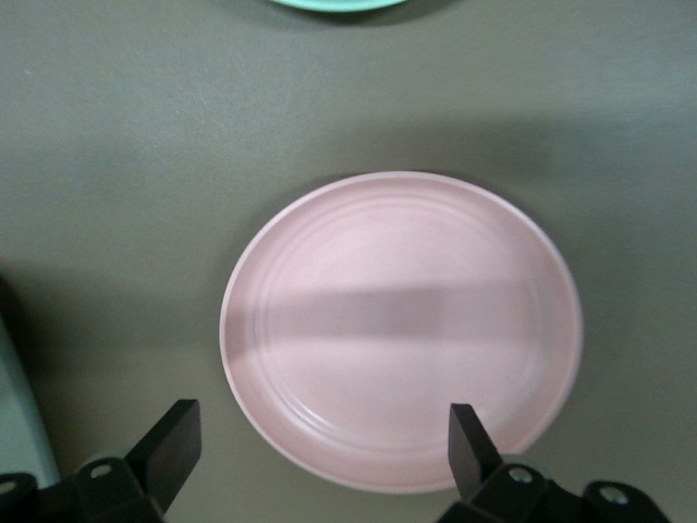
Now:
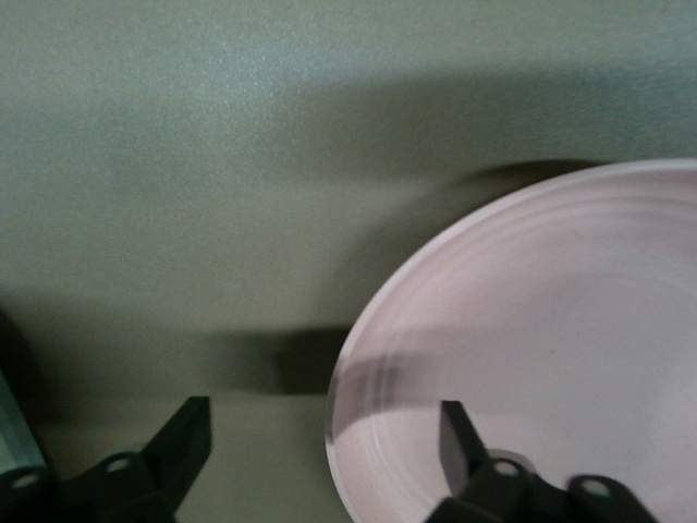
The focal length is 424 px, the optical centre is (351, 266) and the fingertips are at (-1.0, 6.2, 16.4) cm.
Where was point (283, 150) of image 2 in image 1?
[192, 168]
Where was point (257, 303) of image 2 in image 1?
[180, 268]
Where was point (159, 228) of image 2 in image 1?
[114, 218]
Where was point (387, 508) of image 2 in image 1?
[270, 409]
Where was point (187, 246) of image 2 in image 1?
[132, 230]
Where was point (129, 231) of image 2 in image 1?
[93, 220]
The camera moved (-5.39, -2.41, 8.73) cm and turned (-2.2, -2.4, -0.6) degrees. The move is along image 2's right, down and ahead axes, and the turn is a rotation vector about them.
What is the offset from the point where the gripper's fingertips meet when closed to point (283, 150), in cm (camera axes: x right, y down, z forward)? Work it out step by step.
In image 1: (192, 168)
Lens distortion: small
Corrected for the turn = (192, 168) rotated by (2.2, 2.4, 0.6) degrees = (212, 151)
Disparity in x = 212 - 283 = -71 px
Pixels from centre = 212 - 351 = -139 px
Depth = (focal length * move right - pixels from centre * move ahead) / disparity = (424 * (-5.39) - (-139) * 8.73) / (-71) = (-2285.36 - (-1213.47)) / (-71) = -1071.89 / (-71) = 15.1 cm
Right of the camera = (x - centre x) * depth / focal length = (283 - 351) * 15.1 / 424 = -2.4 cm
Down from the camera = (y - centre y) * depth / focal length = (150 - 266) * 15.1 / 424 = -4.1 cm
Offset = (right, down, depth) - fingertips = (-2.4, -4.1, 15.1) - (-1.0, 6.2, 16.4) = (-1.4, -10.3, -1.3) cm
Would closing now pinch that exact spot? no
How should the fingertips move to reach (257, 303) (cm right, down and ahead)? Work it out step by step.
In image 1: (180, 268)
Lens distortion: small
Corrected for the turn = (180, 268) rotated by (2.2, 2.4, 0.6) degrees = (200, 250)
Disparity in x = 200 - 257 = -57 px
Pixels from centre = 200 - 351 = -151 px
Depth = (focal length * move right - pixels from centre * move ahead) / disparity = (424 * (-5.39) - (-151) * 8.73) / (-57) = (-2285.36 - (-1318.23)) / (-57) = -967.13 / (-57) = 17.0 cm
Right of the camera = (x - centre x) * depth / focal length = (257 - 351) * 17.0 / 424 = -3.8 cm
Down from the camera = (y - centre y) * depth / focal length = (303 - 266) * 17.0 / 424 = 1.5 cm
Offset = (right, down, depth) - fingertips = (-3.8, 1.5, 17.0) - (-1.0, 6.2, 16.4) = (-2.8, -4.7, 0.6) cm
Would closing now pinch that exact spot? no
